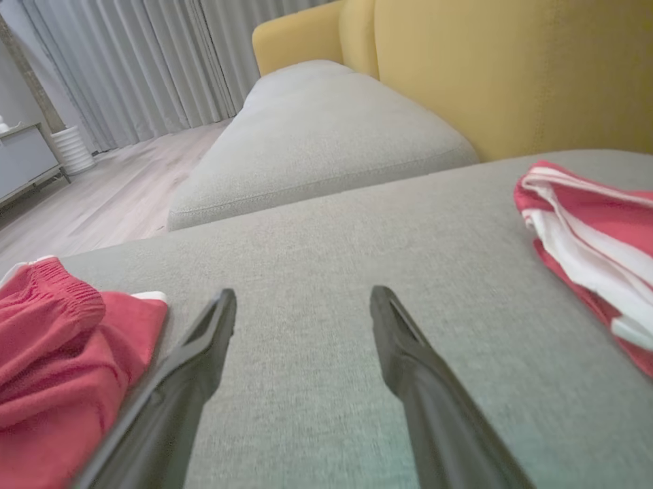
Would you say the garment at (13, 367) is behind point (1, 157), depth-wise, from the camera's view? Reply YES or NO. NO
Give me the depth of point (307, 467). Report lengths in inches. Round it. Roughly 5 in.
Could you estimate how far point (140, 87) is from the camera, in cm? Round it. 322 cm or so.
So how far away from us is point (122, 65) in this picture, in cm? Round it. Roughly 312 cm.
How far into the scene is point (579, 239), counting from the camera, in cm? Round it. 19 cm or so.
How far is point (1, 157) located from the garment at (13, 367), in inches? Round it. My estimate is 110 in.
